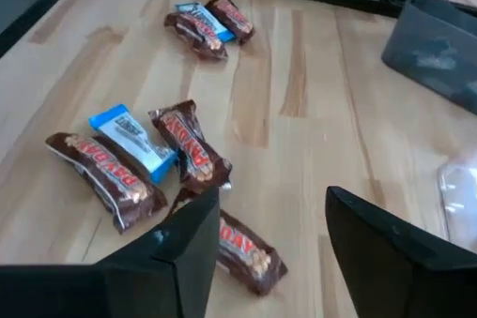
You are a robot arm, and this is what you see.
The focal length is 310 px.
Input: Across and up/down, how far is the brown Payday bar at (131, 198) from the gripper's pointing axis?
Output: It's 95 mm left and 51 mm down.
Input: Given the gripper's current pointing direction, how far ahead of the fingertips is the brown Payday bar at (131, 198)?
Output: Around 93 mm forward.
